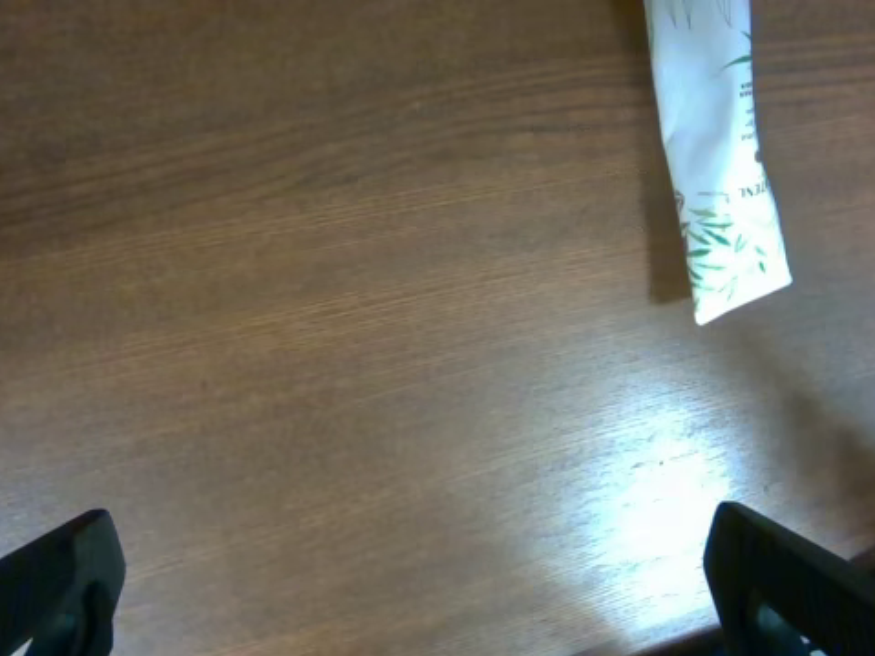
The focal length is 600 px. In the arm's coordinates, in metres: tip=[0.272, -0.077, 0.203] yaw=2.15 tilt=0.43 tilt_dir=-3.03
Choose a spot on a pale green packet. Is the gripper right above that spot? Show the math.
Pale green packet: at (698, 28)
Going straight down, the gripper lands at: (332, 363)
Offset right in the picture ≈ 0.191 m
Offset up in the picture ≈ 0.176 m
Picture right, in the arm's axes = (cos(yaw), sin(yaw)) = (cos(2.15), sin(2.15)) = (-0.547, 0.837)
Picture up, in the arm's axes = (-sin(yaw), cos(yaw)) = (-0.837, -0.547)
Move = offset right × picture right + offset up × picture up = 0.191 × (-0.547, 0.837) + 0.176 × (-0.837, -0.547) = (-0.252, 0.064) m
Target = tip + move = (0.272, -0.077) + (-0.252, 0.064) = (0.020, -0.013) m
Distance to move = √((-0.252)² + 0.064²) = 0.260 m
Lined up (within 0.02 m)? 0.260 ≥ 0.02, so no
